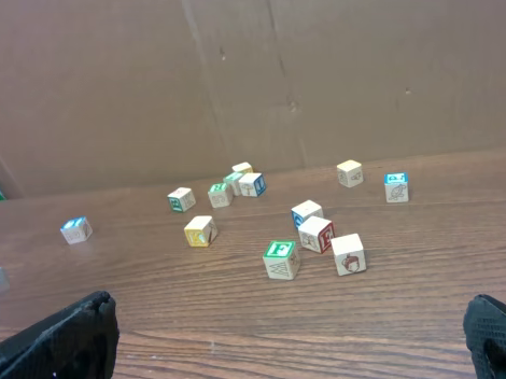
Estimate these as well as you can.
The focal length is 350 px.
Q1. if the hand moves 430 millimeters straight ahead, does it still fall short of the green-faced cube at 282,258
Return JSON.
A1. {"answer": false}

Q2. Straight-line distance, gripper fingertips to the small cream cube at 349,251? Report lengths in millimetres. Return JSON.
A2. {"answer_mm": 276}

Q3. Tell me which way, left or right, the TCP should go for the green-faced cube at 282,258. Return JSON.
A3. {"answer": "left"}

